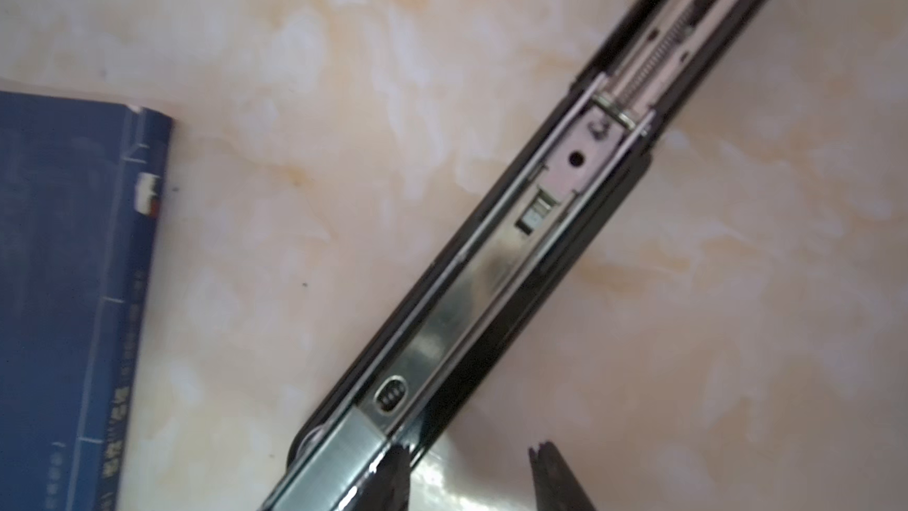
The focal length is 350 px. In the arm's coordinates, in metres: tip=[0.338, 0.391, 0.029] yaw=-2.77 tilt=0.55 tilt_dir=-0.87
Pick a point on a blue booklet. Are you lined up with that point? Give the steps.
Blue booklet: at (66, 158)
Going straight down, the gripper lands at: (477, 433)
Error right in the image ~ -0.156 m
Error up in the image ~ 0.090 m
Image right, in the arm's axes = (cos(yaw), sin(yaw)) = (cos(-2.77), sin(-2.77)) = (-0.932, -0.363)
Image up, in the arm's axes = (-sin(yaw), cos(yaw)) = (0.363, -0.932)
Move = error right * image right + error up * image up = -0.156 * (-0.932, -0.363) + 0.090 * (0.363, -0.932) = (0.178, -0.027) m
Goal = tip + move = (0.338, 0.391) + (0.178, -0.027) = (0.516, 0.364) m
Distance to move = sqrt(0.178**2 + (-0.027)**2) = 0.180 m
Lined up (within 0.02 m)? 0.180 >= 0.02, so no
